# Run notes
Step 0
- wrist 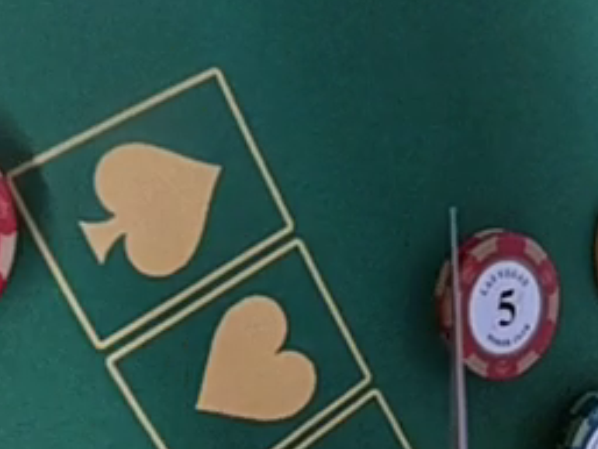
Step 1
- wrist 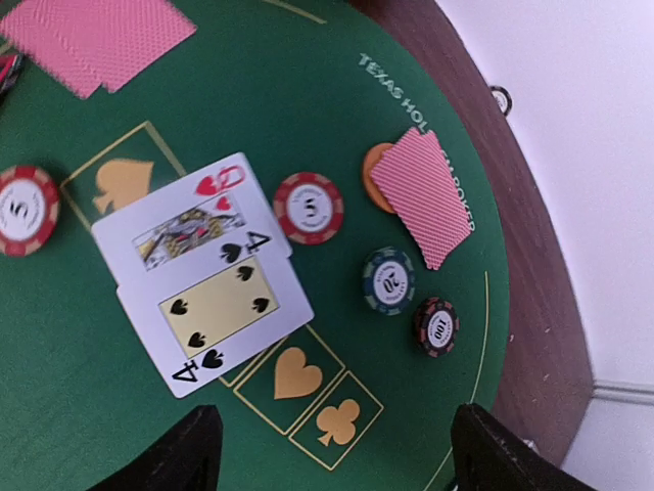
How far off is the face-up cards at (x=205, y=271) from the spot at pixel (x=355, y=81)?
16.1 cm
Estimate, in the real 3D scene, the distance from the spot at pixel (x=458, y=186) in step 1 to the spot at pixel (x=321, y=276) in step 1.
14.6 cm
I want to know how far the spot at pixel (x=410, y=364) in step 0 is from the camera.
20.7 cm
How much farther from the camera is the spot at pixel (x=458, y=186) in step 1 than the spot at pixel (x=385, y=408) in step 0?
6.3 cm
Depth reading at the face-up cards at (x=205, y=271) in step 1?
16.4 cm
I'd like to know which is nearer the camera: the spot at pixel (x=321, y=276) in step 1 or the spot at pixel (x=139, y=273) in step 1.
the spot at pixel (x=139, y=273) in step 1
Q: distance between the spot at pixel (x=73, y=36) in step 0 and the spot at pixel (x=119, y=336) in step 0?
6.6 cm
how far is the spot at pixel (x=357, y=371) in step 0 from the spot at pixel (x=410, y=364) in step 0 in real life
1.6 cm
